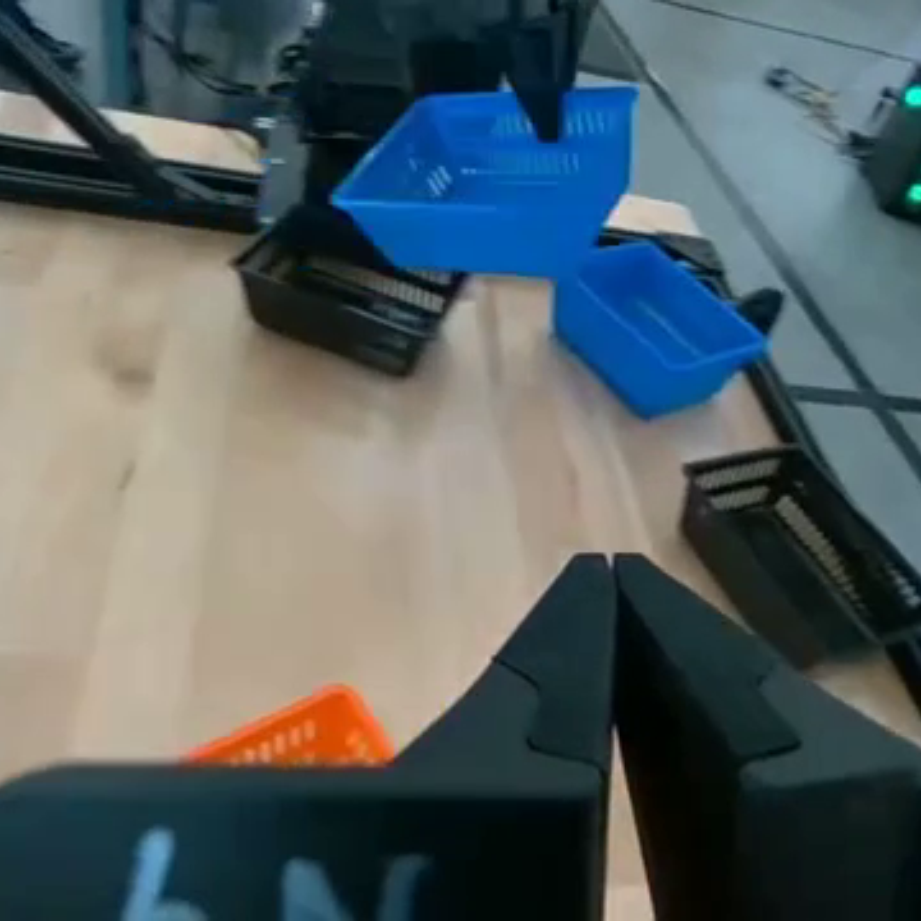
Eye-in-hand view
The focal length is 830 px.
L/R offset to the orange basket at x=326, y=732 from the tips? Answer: 9.5 cm left.
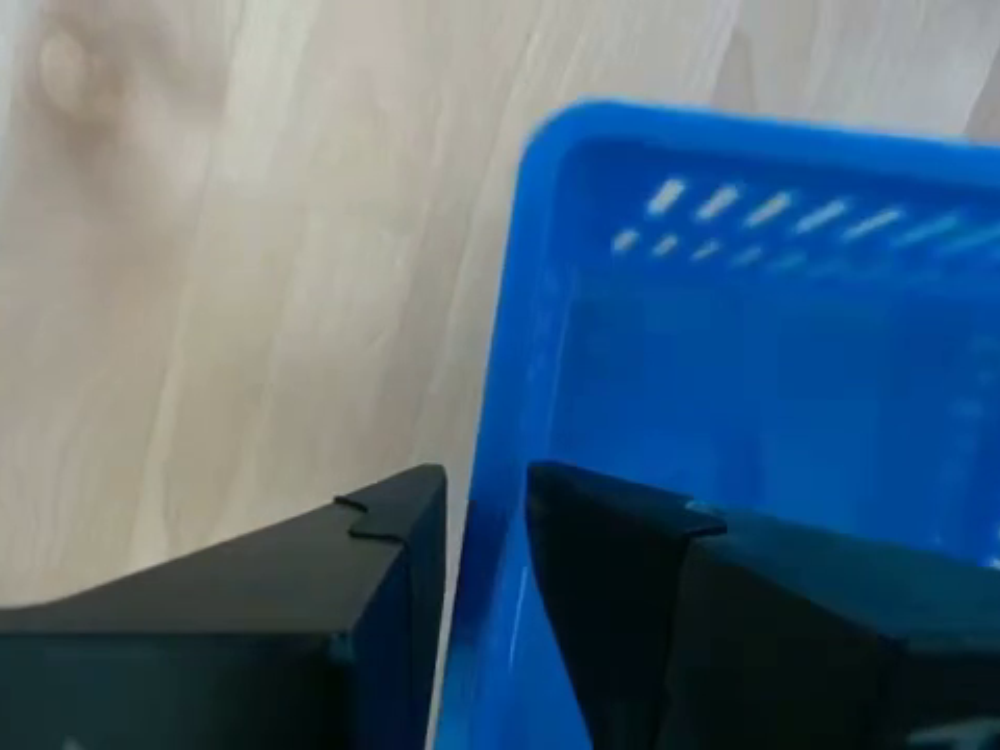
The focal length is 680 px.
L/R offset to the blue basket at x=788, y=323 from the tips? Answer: 7.0 cm right.
